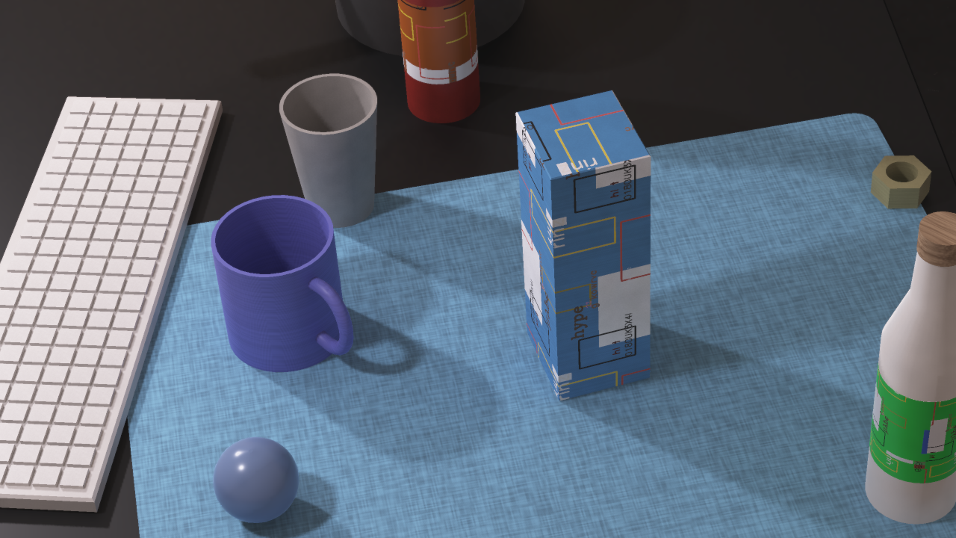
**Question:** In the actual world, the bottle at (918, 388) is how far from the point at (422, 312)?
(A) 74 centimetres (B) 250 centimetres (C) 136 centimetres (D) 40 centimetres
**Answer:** D

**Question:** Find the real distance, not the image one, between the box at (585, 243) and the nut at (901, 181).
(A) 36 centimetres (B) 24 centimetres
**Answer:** A

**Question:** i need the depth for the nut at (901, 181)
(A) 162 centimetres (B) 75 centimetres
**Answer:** A

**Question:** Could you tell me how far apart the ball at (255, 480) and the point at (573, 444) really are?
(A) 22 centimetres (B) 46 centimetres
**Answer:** A

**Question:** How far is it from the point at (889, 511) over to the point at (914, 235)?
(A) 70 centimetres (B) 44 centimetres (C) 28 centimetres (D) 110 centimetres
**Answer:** C

